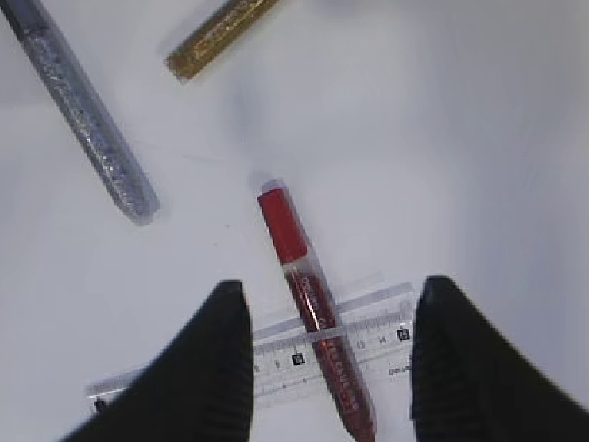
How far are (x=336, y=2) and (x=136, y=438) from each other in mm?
265

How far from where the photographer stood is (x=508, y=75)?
0.31 m

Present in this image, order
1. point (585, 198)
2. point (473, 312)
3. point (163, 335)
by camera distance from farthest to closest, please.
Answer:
point (163, 335) > point (585, 198) > point (473, 312)

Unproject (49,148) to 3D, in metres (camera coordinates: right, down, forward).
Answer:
(-0.115, -0.035, 0.336)

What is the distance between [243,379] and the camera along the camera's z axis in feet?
0.37

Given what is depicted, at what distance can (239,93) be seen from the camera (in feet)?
1.06

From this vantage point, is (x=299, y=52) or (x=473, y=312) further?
(x=299, y=52)

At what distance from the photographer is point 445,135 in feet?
1.04

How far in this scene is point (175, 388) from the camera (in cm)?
8.6

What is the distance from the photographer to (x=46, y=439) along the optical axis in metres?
0.36

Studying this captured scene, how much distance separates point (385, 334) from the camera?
32.1 centimetres

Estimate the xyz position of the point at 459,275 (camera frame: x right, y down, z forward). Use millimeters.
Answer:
(77, 25, 328)

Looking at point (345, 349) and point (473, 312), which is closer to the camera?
point (473, 312)

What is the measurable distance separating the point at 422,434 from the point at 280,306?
22.7 centimetres

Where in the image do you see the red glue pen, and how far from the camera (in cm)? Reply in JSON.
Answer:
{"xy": [303, 281], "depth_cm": 32.5}

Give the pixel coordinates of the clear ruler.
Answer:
[268, 356]

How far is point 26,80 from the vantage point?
1.085 ft

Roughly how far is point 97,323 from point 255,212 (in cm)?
9.4

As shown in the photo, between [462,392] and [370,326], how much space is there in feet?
0.78
